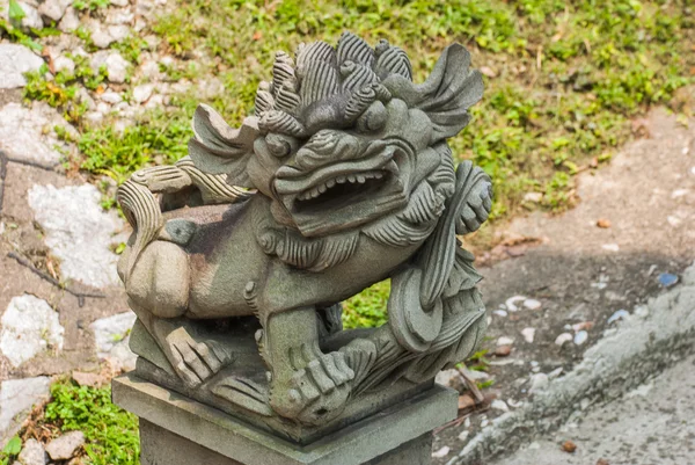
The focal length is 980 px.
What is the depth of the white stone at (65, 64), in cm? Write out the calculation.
Edges: (52, 64), (74, 64)
Actual size: about 11.0 cm
Size in the image = 74 - 52 = 22 px
Depth = focal length * actual size / size in the image = 980 * 11.0 / 22 = 490.0 cm
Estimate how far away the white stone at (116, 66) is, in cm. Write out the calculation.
Edges: (116, 52), (116, 83)
Actual size: about 15.9 cm
Size in the image = 83 - 52 = 31 px
Depth = focal length * actual size / size in the image = 980 * 15.9 / 31 = 502.6 cm
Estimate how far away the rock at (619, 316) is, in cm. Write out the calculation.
Edges: (606, 322), (629, 312)
Actual size: about 11.5 cm
Size in the image = sqrt((629 - 606)^2 + (322 - 312)^2) = 25 px
Depth = focal length * actual size / size in the image = 980 * 11.5 / 25 = 450.8 cm
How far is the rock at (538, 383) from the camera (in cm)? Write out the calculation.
Edges: (530, 382), (549, 382)
Actual size: about 8.2 cm
Size in the image = 549 - 530 = 19 px
Depth = focal length * actual size / size in the image = 980 * 8.2 / 19 = 422.9 cm
